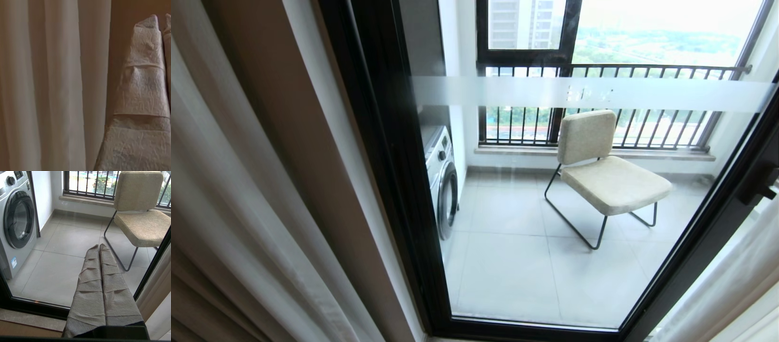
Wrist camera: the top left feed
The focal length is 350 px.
What is the distance between the camera and point column 6, row 3?
(A) 39.4 centimeters
(B) 83.8 centimeters
(A)
closer to camera: point column 9, row 69 or point column 52, row 155?
(A) point column 9, row 69
(B) point column 52, row 155
(A)
Point column 34, row 62 to point column 54, row 96, how far?
(A) 6.0 centimeters
(B) 4.2 centimeters
(C) 8.7 centimeters
(D) 2.9 centimeters
(A)
Estimate depth: point column 49, row 19.
(A) 43.6 centimeters
(B) 29.6 centimeters
(A)
